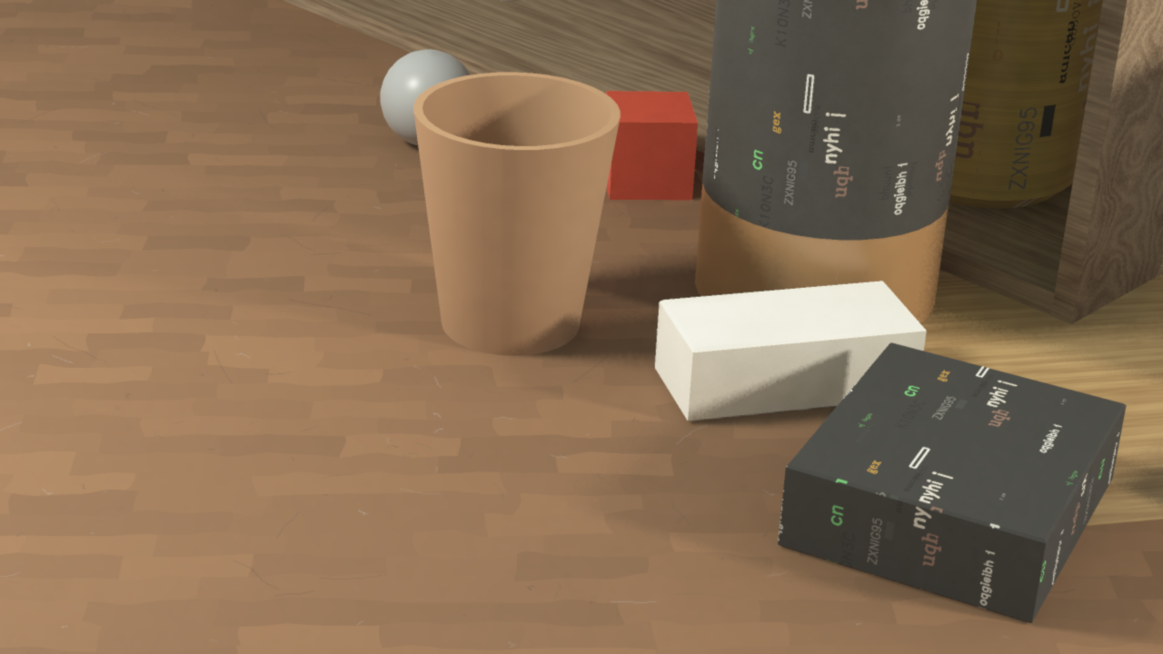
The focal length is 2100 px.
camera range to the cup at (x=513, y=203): 68.0 centimetres.
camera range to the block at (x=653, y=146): 82.4 centimetres.
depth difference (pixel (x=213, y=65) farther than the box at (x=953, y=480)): 34.3 centimetres.
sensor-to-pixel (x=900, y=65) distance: 68.7 centimetres.
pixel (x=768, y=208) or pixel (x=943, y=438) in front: Pixel (x=943, y=438).
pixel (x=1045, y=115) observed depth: 79.9 centimetres.
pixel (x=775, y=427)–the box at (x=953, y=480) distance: 9.1 centimetres.
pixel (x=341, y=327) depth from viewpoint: 72.8 centimetres.
